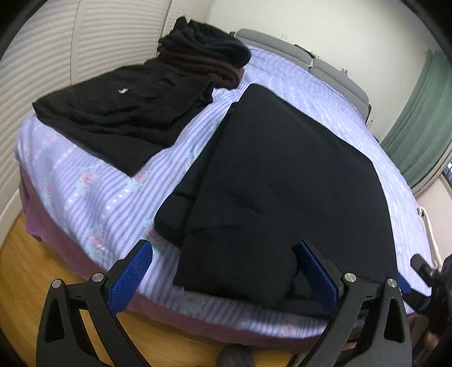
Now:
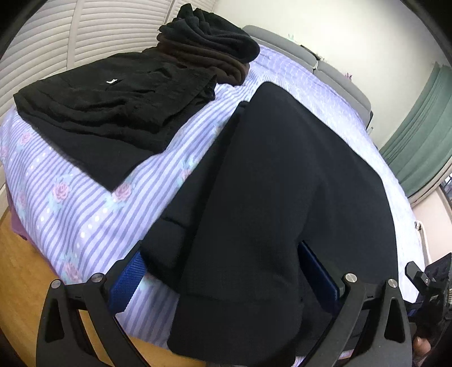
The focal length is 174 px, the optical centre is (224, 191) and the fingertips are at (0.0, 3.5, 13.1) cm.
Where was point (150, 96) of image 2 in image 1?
[158, 102]
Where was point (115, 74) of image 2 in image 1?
[125, 85]
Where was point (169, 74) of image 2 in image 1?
[172, 83]
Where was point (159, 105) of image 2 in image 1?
[166, 109]
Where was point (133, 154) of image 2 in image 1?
[148, 148]
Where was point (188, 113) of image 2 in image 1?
[191, 114]
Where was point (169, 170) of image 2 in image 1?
[178, 158]
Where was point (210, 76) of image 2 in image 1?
[207, 83]
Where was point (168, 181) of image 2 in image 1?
[177, 166]
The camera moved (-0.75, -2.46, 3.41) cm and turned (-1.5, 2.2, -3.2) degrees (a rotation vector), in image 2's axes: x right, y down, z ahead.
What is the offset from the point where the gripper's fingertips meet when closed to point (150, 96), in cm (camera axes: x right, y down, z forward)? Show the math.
Match in image 1: (158, 102)
Lens distortion: too large to triangulate
Depth ≈ 16.2 cm
Right of the camera ≈ -8.4 cm
Down from the camera ≈ -10.7 cm
Offset = (right, down, depth) - fingertips = (-8.4, -10.7, 16.2) - (0.0, 3.5, 13.1) = (-8.4, -14.2, 3.1) cm
Would the fingertips close on that exact spot? no
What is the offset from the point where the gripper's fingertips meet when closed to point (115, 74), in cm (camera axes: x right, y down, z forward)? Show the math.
Match in image 1: (125, 85)
Lens distortion: too large to triangulate
Depth ≈ 17.7 cm
Right of the camera ≈ -16.3 cm
Down from the camera ≈ -17.5 cm
Offset = (right, down, depth) - fingertips = (-16.3, -17.5, 17.7) - (0.0, 3.5, 13.1) = (-16.3, -21.0, 4.6) cm
Would the fingertips close on that exact spot? no
